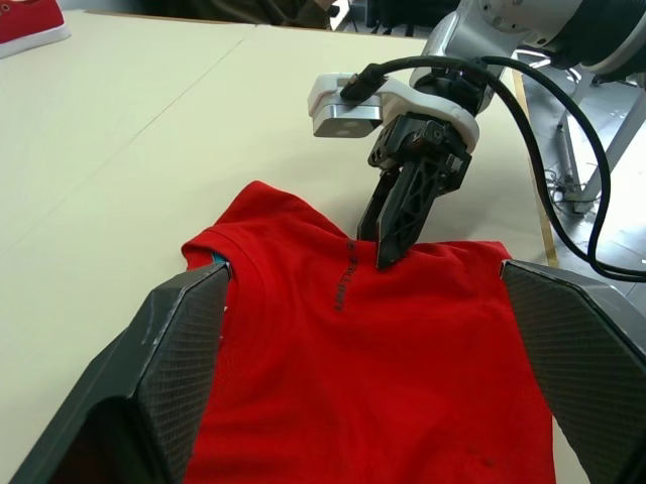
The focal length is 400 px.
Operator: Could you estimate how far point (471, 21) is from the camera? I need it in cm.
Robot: 25.4 centimeters
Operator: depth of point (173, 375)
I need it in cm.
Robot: 6.5 centimeters
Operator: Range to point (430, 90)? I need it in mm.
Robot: 258 millimeters
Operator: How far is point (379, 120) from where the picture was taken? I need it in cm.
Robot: 24.7 centimeters
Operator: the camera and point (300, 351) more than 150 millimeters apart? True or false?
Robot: true
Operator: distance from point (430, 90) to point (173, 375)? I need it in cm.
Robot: 24.7 centimeters
